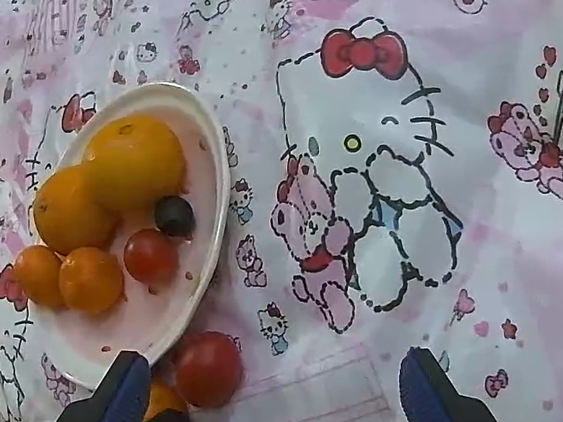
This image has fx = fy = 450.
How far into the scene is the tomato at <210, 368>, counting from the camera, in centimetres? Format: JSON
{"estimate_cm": 20}
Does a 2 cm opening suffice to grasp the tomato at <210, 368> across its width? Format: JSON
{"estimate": false}
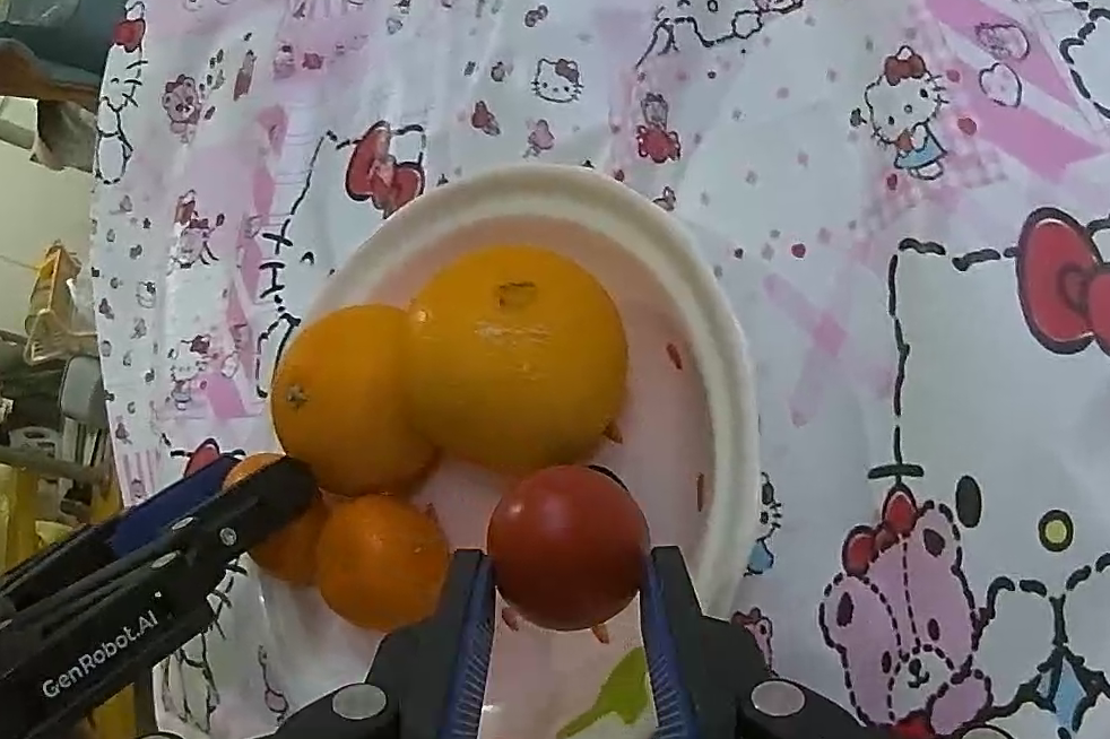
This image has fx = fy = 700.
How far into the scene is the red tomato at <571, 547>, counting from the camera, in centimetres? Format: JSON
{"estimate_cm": 12}
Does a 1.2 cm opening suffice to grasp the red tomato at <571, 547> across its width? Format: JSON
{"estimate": false}
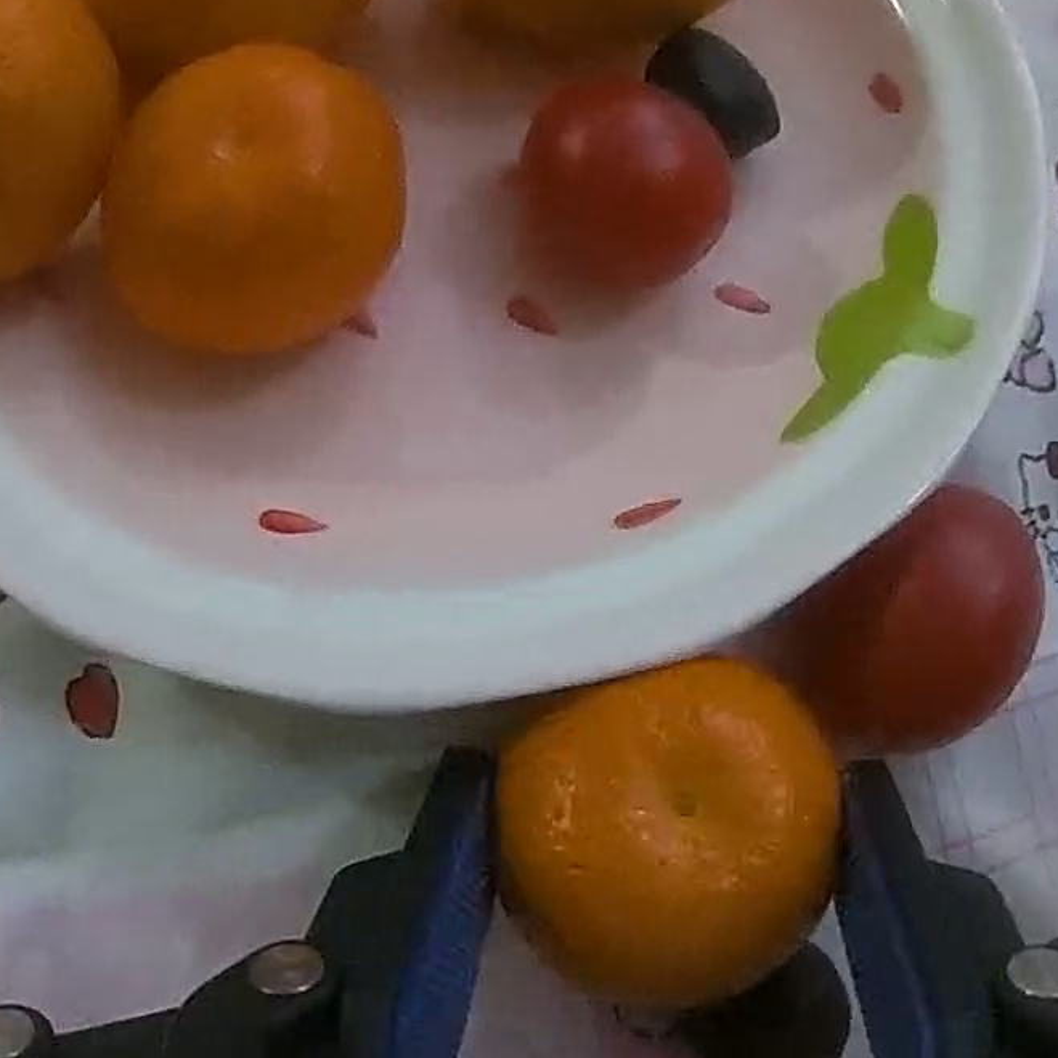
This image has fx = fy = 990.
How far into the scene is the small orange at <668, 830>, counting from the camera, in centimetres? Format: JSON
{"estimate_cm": 10}
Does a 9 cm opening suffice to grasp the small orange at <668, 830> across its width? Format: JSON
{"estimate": true}
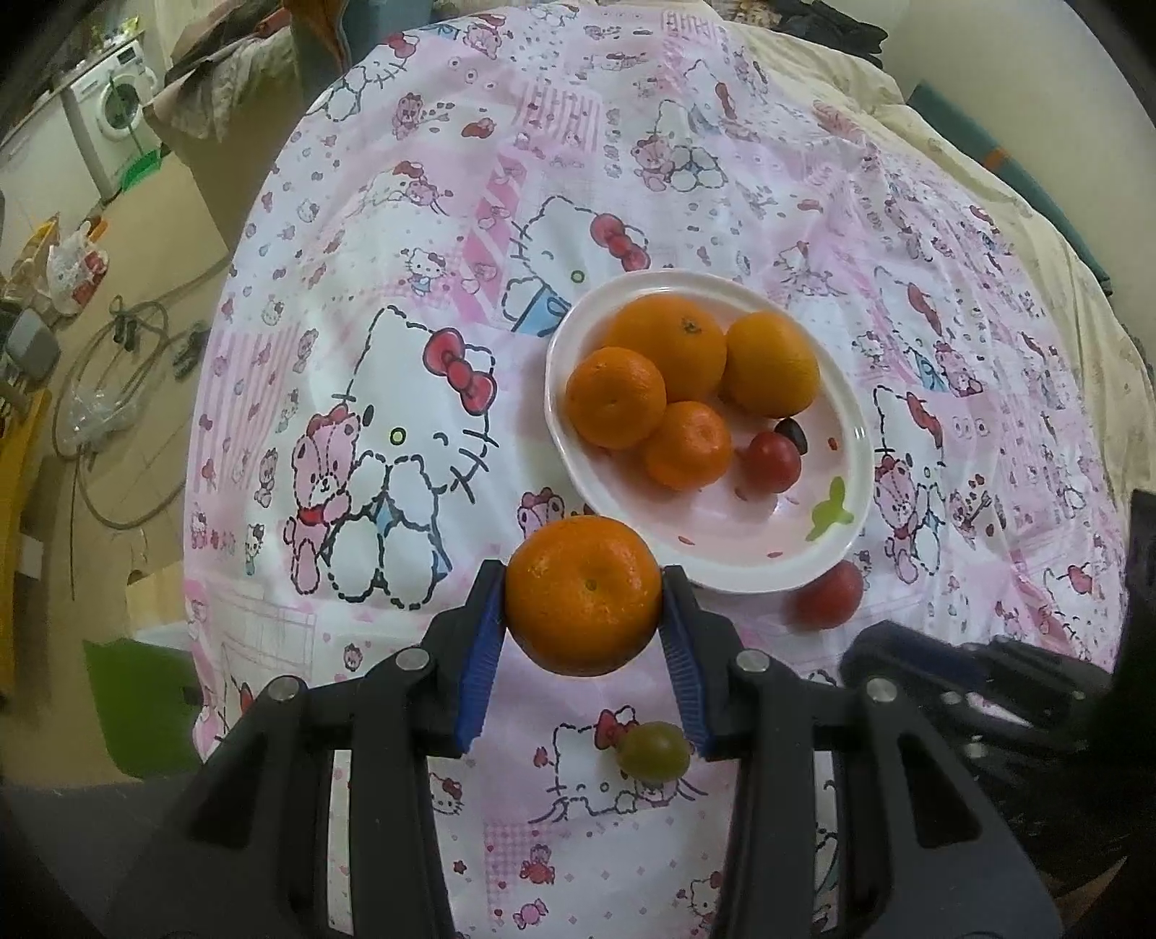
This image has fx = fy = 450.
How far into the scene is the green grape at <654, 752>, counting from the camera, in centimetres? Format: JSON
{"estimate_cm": 15}
